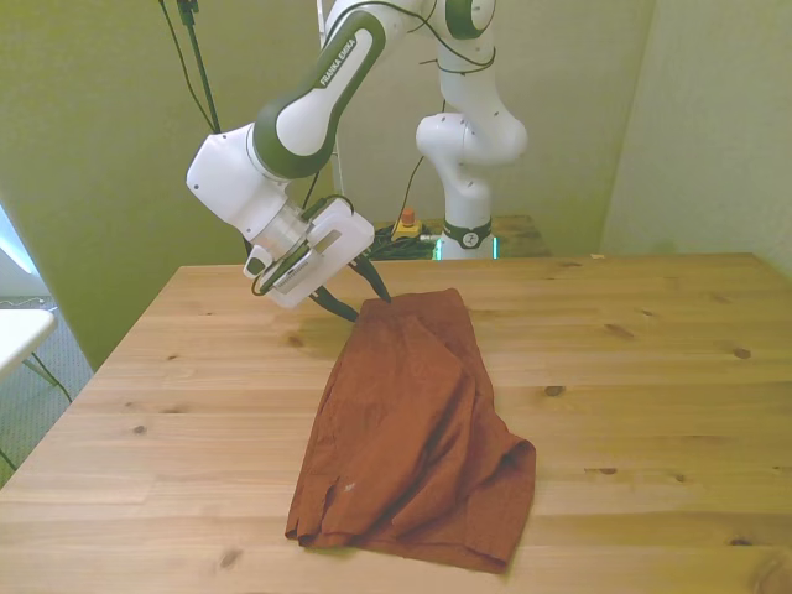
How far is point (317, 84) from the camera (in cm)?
60.5
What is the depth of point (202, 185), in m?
0.638
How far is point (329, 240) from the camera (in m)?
0.708
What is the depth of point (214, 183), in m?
0.637
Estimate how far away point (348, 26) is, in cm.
63.1
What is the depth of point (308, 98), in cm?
59.9
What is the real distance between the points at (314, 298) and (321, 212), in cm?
15.2
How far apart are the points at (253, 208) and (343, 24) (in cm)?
26.7
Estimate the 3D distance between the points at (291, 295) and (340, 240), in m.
0.133
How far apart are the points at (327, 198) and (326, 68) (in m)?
0.165
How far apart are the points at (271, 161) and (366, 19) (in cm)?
23.5
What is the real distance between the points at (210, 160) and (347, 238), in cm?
20.5
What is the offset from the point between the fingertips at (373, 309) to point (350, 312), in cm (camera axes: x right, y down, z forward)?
-3.7, 0.4, 1.0
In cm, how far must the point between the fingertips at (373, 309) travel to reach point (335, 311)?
6.0
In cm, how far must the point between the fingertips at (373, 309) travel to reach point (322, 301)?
8.4
